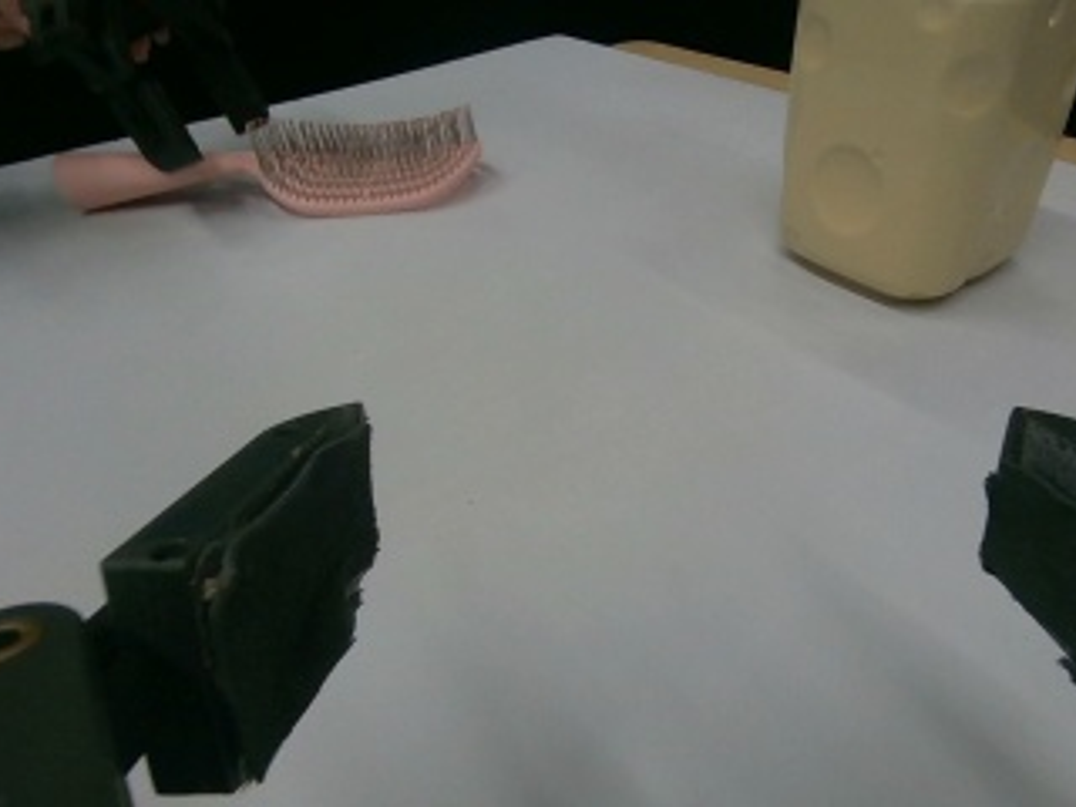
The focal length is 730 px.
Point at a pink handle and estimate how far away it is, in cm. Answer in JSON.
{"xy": [102, 179], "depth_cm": 39.7}
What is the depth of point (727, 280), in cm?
30.8
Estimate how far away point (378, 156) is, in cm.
39.7
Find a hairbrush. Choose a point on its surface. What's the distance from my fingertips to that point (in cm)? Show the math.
Where the fingertips would meet: pixel (662, 445), depth ~ 11.2 cm
Hairbrush: pixel (334, 169), depth ~ 39.3 cm
Ahead = object depth - fingertip depth = 39.3 - 11.2 = 28.1 cm
Right of the fingertips ~ -15.4 cm
Down from the fingertips ~ -13.2 cm
Distance = sqrt(ahead**2 + right**2 + down**2) = sqrt(28.1**2 + (-15.4)**2 + (-13.2)**2) = 34.7 cm
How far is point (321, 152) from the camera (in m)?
0.402
